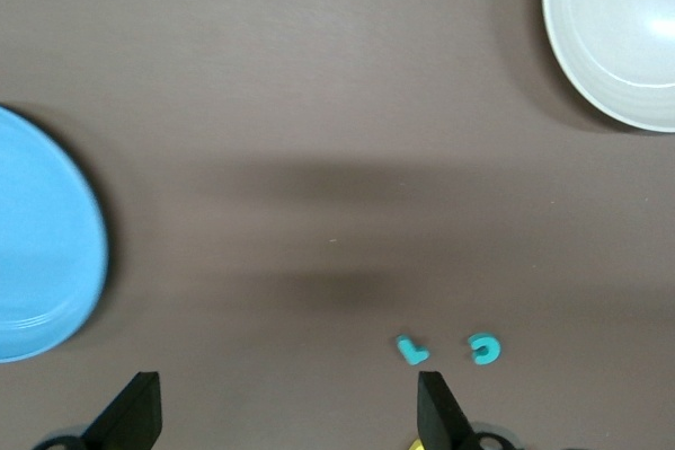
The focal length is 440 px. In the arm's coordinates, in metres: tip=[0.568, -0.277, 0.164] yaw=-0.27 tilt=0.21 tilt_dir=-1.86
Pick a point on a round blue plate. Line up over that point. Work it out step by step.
Round blue plate: at (29, 234)
Where the gripper would land: (304, 231)
Gap right in the image ~ -0.205 m
Gap up in the image ~ 0.003 m
Image right, in the arm's axes = (cos(yaw), sin(yaw)) = (cos(-0.27), sin(-0.27)) = (0.964, -0.267)
Image up, in the arm's axes = (-sin(yaw), cos(yaw)) = (0.267, 0.964)
Move = gap right * image right + gap up * image up = -0.205 * (0.964, -0.267) + 0.003 * (0.267, 0.964) = (-0.197, 0.058) m
New position = tip + move = (0.568, -0.277) + (-0.197, 0.058) = (0.371, -0.219) m
Length of the move = sqrt((-0.197)**2 + 0.058**2) = 0.205 m
Already lined up (within 0.02 m)? 0.205 >= 0.02, so no
